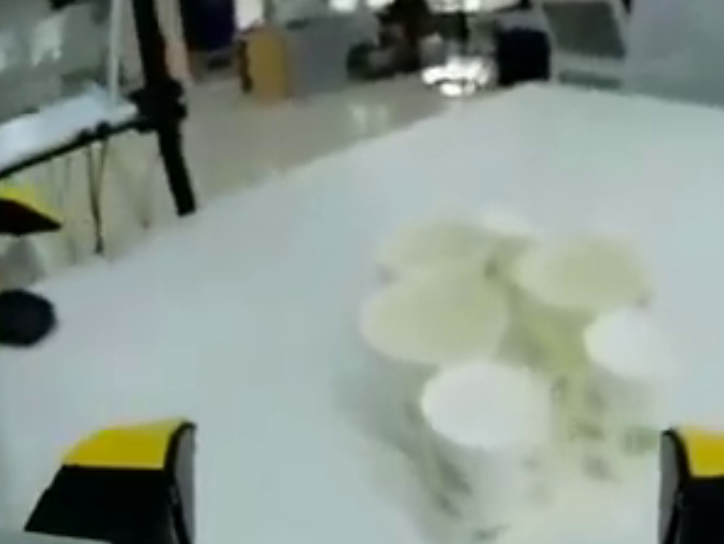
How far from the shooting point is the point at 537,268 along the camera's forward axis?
0.276m

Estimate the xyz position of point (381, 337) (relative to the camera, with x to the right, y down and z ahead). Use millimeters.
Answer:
(9, 31, 250)

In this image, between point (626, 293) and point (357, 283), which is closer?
point (626, 293)

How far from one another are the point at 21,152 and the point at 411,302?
49.8 centimetres

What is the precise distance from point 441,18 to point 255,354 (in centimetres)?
515.0

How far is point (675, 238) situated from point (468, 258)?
0.867ft

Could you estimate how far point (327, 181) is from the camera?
689 mm

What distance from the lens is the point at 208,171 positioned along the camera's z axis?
341.4cm

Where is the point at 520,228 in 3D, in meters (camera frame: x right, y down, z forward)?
(0.099, -0.026, 0.318)

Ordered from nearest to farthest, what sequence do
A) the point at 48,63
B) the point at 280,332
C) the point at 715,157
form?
the point at 280,332 < the point at 715,157 < the point at 48,63

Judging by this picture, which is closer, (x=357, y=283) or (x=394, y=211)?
(x=357, y=283)

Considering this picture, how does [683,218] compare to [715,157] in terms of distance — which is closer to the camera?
[683,218]

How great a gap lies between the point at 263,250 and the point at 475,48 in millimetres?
4915

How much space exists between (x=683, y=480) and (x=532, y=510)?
18.3cm

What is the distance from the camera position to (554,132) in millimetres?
763

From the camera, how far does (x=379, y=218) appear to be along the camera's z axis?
56.6 centimetres

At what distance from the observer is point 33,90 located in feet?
15.077

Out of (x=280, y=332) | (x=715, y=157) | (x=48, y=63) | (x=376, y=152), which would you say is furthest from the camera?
(x=48, y=63)

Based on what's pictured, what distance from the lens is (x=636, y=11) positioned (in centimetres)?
91.8

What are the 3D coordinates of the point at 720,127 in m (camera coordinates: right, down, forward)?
(0.596, -0.227, 0.705)

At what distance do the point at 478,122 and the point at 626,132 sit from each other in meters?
0.256

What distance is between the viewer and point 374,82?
199.83 inches

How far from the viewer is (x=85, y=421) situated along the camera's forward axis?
33.1 centimetres
